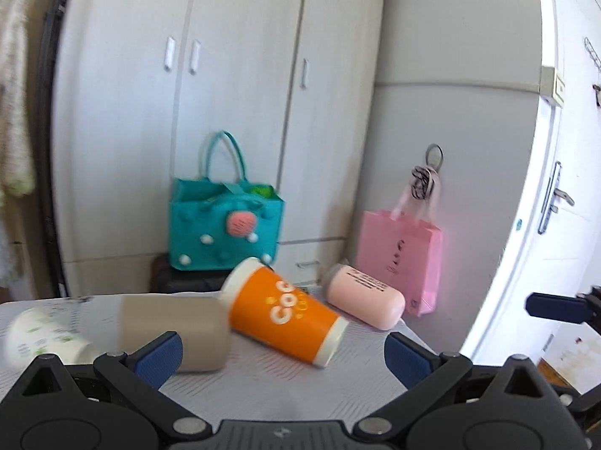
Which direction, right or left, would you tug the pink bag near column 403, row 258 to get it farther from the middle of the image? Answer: Right.
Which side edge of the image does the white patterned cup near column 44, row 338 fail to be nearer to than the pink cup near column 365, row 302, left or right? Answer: Right.
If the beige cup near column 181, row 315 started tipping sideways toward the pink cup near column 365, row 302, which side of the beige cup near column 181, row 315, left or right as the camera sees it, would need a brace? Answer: Right.
